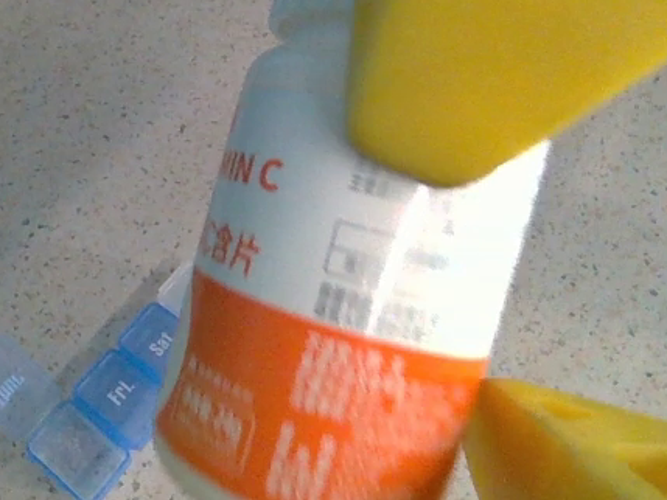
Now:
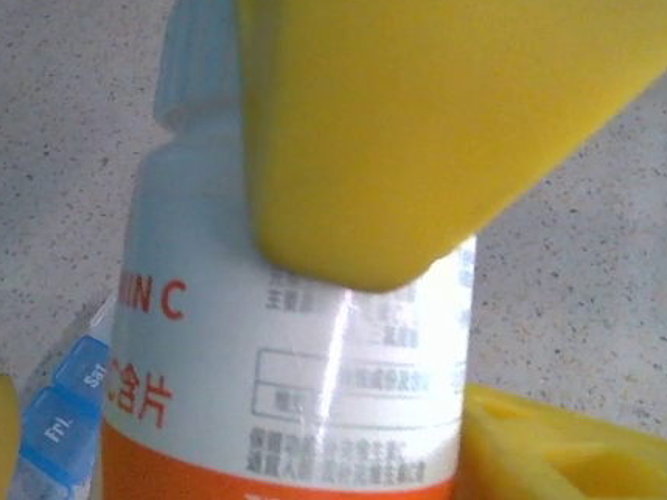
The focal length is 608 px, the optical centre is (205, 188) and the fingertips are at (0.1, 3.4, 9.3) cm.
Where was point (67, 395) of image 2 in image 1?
[131, 359]
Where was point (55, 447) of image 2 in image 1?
[116, 410]
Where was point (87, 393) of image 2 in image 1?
[152, 360]
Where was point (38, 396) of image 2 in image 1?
[102, 358]
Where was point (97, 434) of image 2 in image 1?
[158, 401]
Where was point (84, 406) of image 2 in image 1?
[148, 371]
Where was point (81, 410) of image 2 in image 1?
[144, 375]
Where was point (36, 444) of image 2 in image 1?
[97, 405]
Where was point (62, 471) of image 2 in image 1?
[121, 434]
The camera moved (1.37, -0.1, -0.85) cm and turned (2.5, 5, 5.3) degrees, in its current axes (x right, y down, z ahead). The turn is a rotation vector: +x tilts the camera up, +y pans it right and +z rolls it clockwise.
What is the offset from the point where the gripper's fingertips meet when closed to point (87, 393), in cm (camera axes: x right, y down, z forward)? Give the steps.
Match in image 1: (152, 360)
Lens distortion: small
Corrected for the turn = (152, 360) rotated by (-2.5, -5, -5.3) degrees = (115, 398)
Disparity in x = 115 - 87 = 28 px
Pixels from centre = 115 - 205 = -90 px
Depth = (focal length * move right - pixels from centre * move ahead) / disparity = (608 * 1.37 - (-90) * (-0.85)) / 28 = (832.96 - 76.5) / 28 = 756.46 / 28 = 27.0 cm
Right of the camera = (x - centre x) * depth / focal length = (87 - 205) * 27.0 / 608 = -5.2 cm
Down from the camera = (y - centre y) * depth / focal length = (393 - 188) * 27.0 / 608 = 9.1 cm
Offset = (right, down, depth) - fingertips = (-5.2, 9.1, 27.0) - (0.1, 3.4, 9.3) = (-5.3, 5.7, 17.7) cm
Between the fingers? no
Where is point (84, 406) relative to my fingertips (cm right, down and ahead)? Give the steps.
Match in image 1: (148, 371)
Lens distortion: small
Corrected for the turn = (148, 371) rotated by (-2.5, -5, -5.3) degrees = (112, 410)
Disparity in x = 112 - 84 = 28 px
Pixels from centre = 112 - 205 = -93 px
Depth = (focal length * move right - pixels from centre * move ahead) / disparity = (608 * 1.37 - (-93) * (-0.85)) / 28 = (832.96 - 79.05) / 28 = 753.91 / 28 = 26.9 cm
Right of the camera = (x - centre x) * depth / focal length = (84 - 205) * 26.9 / 608 = -5.4 cm
Down from the camera = (y - centre y) * depth / focal length = (406 - 188) * 26.9 / 608 = 9.6 cm
Offset = (right, down, depth) - fingertips = (-5.4, 9.6, 26.9) - (0.1, 3.4, 9.3) = (-5.5, 6.2, 17.6) cm
Between the fingers? no
